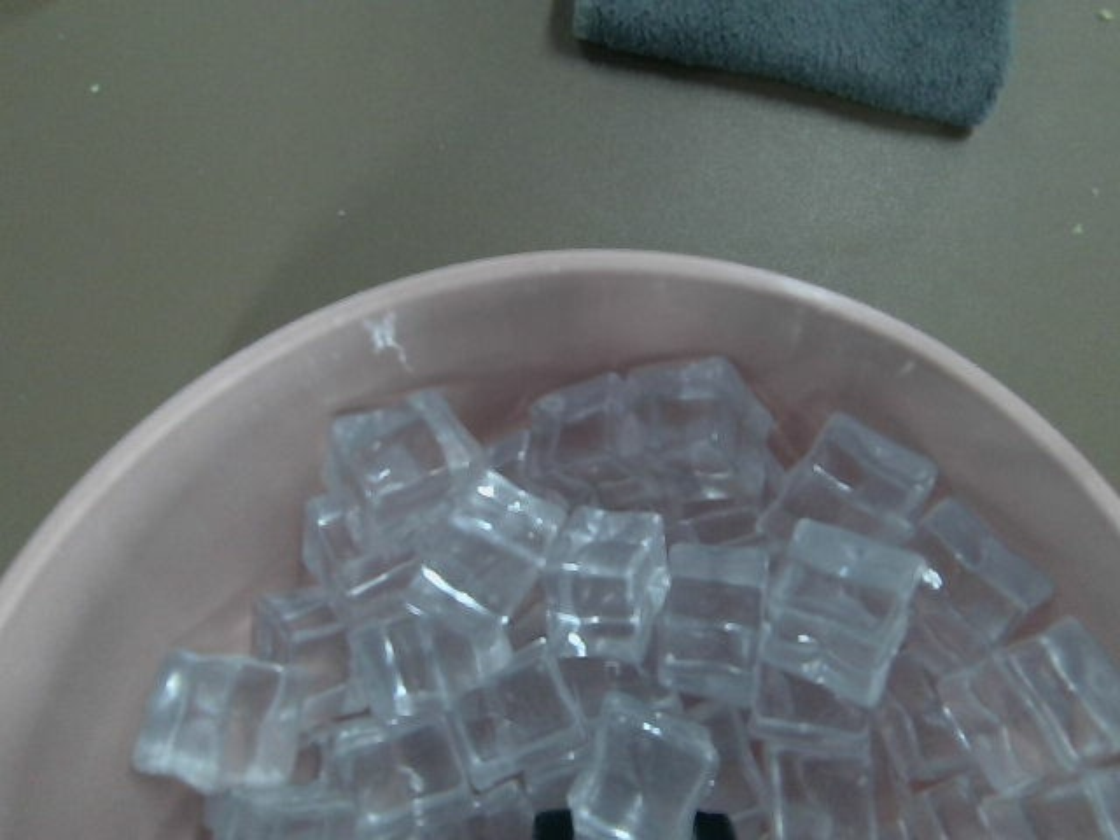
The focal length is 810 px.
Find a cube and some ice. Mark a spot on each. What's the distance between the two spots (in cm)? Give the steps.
Cube: at (604, 578), depth ≈ 15.9 cm
Ice: at (219, 730), depth ≈ 15.3 cm
Gap across the image ≈ 7.8 cm
Depth gap = 15.9 - 15.3 = 0.6 cm
Straight-line distance = √(gap across the image² + depth gap²) = √(7.8² + 0.6²) = 7.8 cm
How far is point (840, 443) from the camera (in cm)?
14.9
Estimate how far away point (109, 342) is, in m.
0.21
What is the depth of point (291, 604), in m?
0.16
